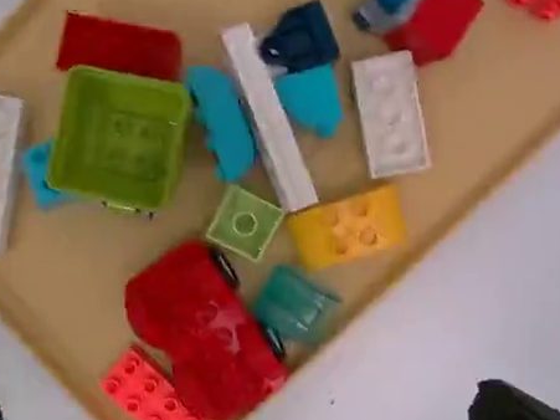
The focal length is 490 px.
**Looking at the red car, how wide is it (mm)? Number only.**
51

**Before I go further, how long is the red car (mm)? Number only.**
97

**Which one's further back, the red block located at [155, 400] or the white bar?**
red block

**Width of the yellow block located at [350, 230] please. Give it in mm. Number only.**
33

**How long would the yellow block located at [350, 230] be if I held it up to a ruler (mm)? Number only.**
60

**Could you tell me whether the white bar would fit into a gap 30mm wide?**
yes

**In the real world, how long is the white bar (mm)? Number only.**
96

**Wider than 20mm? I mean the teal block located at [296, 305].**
yes

